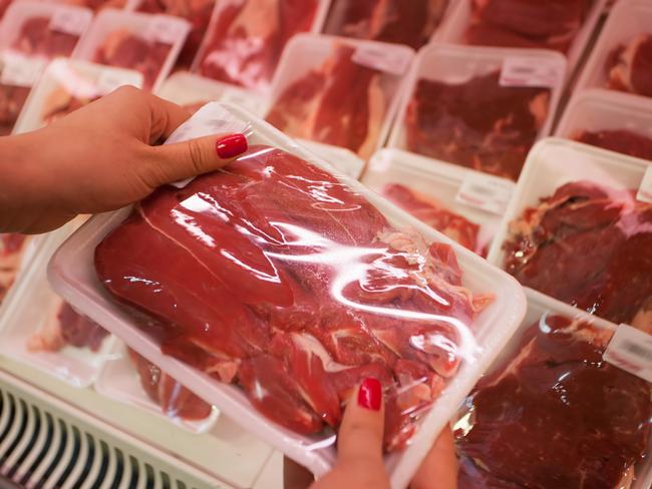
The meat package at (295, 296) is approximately 17 centimetres in width.
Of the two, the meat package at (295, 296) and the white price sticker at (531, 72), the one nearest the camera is the meat package.
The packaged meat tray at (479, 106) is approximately 16 centimetres in width.
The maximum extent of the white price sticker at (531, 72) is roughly 6 centimetres.
